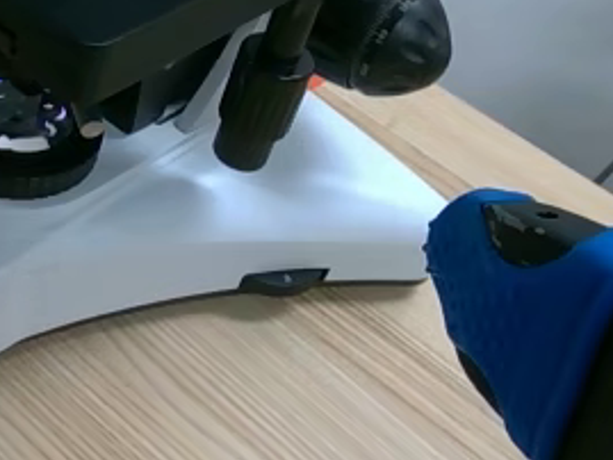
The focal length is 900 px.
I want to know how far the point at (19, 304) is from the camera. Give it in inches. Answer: 12.4 inches
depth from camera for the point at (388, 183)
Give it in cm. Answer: 42.3 centimeters
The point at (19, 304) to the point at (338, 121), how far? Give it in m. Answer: 0.183 meters
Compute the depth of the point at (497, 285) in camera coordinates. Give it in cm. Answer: 10.8 centimeters
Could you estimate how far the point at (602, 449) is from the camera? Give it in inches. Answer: 3.8 inches
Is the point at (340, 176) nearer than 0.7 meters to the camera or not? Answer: yes
